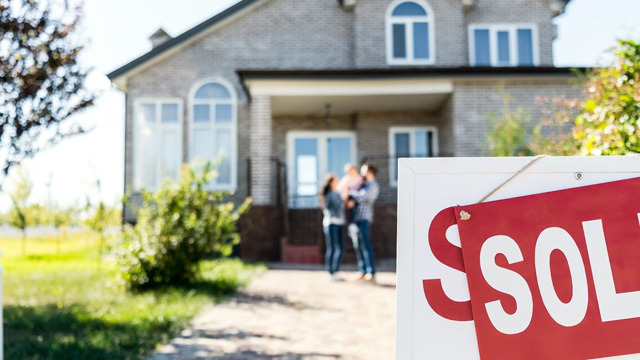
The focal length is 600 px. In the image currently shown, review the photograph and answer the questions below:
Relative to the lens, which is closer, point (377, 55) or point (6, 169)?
point (6, 169)

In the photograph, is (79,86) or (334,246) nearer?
(79,86)

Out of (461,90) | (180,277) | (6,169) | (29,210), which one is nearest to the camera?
(6,169)

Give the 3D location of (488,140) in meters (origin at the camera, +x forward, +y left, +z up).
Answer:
(13.25, -3.79, 0.90)

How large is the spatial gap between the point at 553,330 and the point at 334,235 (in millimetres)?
8180

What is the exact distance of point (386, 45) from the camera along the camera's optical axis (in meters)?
15.9

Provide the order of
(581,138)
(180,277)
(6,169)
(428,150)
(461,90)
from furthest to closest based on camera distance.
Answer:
(428,150), (461,90), (180,277), (6,169), (581,138)

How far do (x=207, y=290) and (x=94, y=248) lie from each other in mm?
9491

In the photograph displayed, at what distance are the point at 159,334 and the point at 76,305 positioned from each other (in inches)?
88.4

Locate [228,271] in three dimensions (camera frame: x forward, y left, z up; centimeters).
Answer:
(1040, 156, -159)

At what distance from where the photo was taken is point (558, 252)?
5.07 feet

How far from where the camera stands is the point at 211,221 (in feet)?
28.3

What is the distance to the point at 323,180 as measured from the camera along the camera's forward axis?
16507 millimetres

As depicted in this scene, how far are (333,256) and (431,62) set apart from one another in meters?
7.91

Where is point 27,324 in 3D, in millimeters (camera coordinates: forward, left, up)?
(6046, 2872, -1424)

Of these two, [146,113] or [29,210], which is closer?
[146,113]

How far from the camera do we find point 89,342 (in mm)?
5078

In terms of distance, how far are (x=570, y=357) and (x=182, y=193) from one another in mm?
7512

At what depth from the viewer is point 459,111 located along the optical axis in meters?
13.5

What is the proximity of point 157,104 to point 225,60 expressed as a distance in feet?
7.11

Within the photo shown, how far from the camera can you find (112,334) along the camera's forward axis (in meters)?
5.46

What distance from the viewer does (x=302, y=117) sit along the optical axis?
16622 mm

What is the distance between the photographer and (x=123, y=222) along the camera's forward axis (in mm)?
15156
